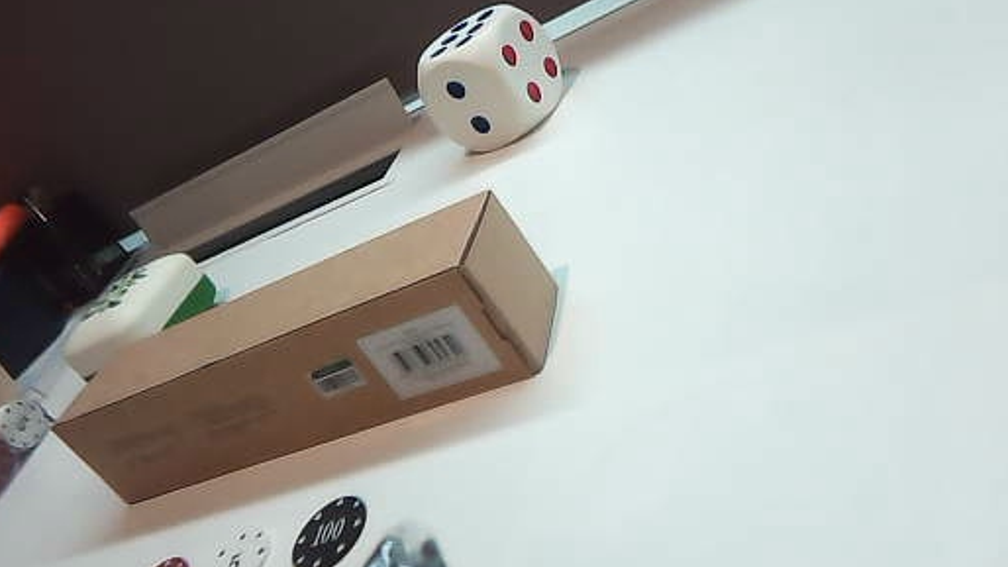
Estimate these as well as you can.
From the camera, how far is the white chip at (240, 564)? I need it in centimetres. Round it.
About 41 cm.
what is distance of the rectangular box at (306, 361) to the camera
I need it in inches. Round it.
Close to 17 in.
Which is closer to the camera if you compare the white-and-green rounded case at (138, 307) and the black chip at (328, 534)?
It's the black chip.
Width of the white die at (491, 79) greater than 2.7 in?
Yes.
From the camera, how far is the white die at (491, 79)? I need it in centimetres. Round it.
It's roughly 63 cm from the lens.
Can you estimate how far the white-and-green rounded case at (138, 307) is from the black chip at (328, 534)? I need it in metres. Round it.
Close to 0.33 m.
